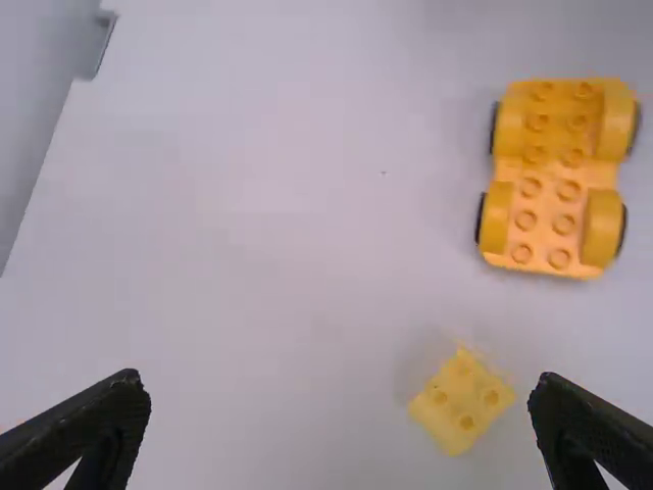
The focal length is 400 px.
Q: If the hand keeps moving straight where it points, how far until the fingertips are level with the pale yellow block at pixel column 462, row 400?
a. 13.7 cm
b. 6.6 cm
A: b.
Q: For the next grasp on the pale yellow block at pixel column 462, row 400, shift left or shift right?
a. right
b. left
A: a.
